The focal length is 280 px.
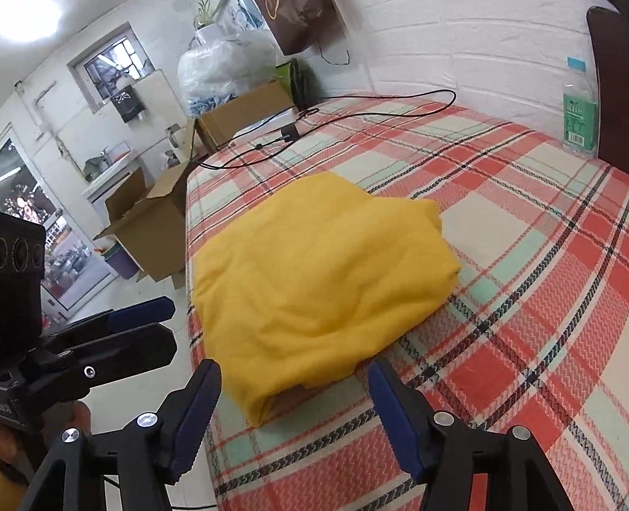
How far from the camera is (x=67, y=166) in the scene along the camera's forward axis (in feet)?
4.681

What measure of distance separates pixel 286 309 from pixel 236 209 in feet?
0.945

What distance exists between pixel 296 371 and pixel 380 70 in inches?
29.46

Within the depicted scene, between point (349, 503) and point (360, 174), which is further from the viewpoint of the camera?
point (360, 174)

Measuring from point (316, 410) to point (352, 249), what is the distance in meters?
0.106

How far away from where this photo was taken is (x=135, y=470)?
0.044 metres

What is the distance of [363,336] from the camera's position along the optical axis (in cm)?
16.4

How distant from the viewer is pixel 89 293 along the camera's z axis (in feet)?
6.203

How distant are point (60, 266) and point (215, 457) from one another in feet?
8.429

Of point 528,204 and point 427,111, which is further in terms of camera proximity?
point 427,111

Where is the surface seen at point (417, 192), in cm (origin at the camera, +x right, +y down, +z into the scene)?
(11.6, -7.3, 30.2)

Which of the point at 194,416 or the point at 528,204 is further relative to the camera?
the point at 528,204

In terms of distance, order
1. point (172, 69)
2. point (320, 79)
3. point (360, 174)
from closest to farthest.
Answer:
point (360, 174) → point (320, 79) → point (172, 69)

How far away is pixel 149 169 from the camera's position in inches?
69.71

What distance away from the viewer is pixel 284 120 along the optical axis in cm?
75.7

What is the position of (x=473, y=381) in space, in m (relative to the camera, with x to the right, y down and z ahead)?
(0.098, 0.072, 0.140)

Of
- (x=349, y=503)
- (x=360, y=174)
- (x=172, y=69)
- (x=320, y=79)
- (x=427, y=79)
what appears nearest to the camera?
(x=349, y=503)

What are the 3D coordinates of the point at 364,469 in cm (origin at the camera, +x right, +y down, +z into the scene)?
(3.1, 11.8, 12.4)

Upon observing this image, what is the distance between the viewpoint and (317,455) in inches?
5.45

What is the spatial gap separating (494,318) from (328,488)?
0.152m

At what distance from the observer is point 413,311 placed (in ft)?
0.544

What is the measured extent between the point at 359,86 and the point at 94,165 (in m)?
1.889

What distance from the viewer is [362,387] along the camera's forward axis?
165 millimetres
